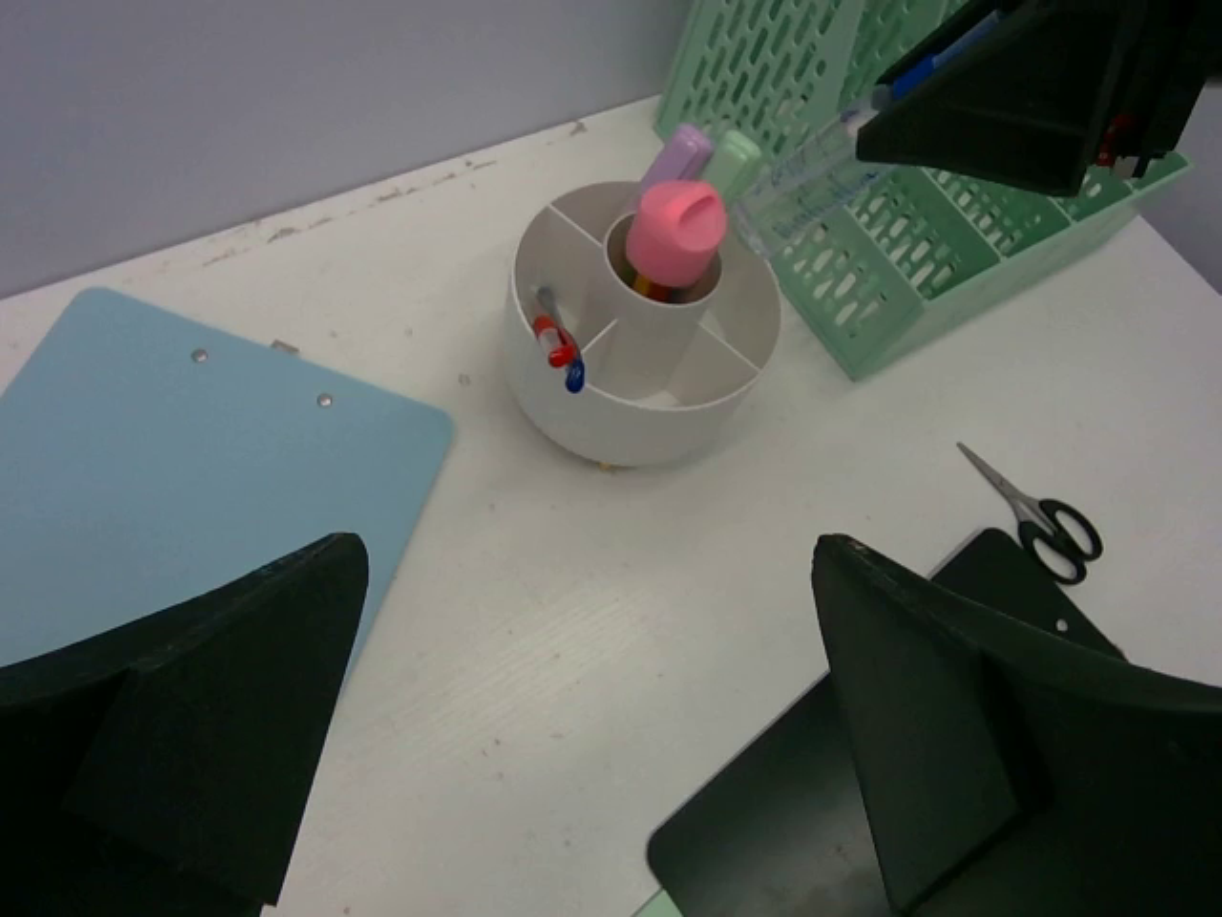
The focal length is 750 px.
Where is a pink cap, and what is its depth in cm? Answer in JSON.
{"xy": [676, 234], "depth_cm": 33.2}
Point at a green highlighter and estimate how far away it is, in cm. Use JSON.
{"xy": [736, 161], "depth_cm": 38.9}
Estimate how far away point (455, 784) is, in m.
0.360
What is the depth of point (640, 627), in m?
0.413
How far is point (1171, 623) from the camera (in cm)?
49.3
